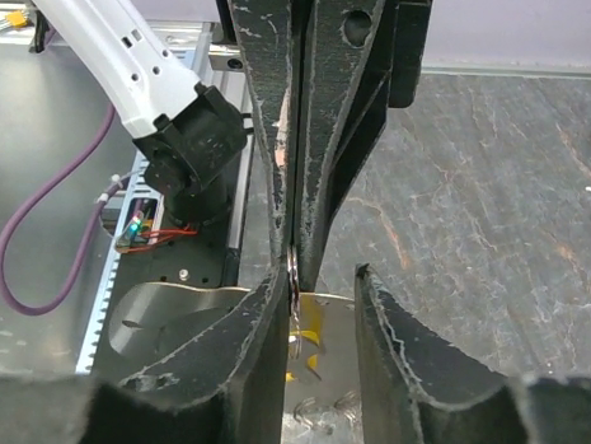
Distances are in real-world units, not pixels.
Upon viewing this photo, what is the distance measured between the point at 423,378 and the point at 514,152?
0.608m

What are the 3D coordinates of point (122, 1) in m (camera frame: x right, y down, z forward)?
(-0.133, -0.170, 0.429)

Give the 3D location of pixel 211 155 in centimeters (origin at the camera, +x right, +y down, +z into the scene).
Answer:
(-7.1, -5.6, 47.3)

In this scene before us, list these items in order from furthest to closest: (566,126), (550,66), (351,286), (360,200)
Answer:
(550,66) > (566,126) > (360,200) > (351,286)

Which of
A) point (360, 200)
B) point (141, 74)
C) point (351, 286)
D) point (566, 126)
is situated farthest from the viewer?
point (566, 126)

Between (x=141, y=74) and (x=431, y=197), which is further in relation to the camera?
(x=431, y=197)

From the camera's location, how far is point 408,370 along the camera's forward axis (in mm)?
78

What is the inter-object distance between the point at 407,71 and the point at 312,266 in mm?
77

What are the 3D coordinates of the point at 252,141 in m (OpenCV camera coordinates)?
(-0.049, -0.093, 0.638)

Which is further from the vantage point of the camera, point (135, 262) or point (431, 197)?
point (431, 197)

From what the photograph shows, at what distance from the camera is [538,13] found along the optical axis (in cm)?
70.8

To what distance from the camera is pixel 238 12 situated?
0.482ft

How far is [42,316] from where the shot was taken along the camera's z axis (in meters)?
0.521

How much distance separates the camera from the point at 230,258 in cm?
55.1

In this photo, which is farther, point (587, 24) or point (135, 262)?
point (587, 24)

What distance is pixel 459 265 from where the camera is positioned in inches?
21.40

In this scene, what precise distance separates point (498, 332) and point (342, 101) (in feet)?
1.371

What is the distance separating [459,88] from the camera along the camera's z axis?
0.686 m

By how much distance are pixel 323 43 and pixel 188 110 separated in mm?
333

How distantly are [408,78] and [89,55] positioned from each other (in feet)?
1.043

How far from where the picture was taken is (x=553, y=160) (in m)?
0.617

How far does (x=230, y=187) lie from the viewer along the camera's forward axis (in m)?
0.596

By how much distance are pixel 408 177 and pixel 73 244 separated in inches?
14.12
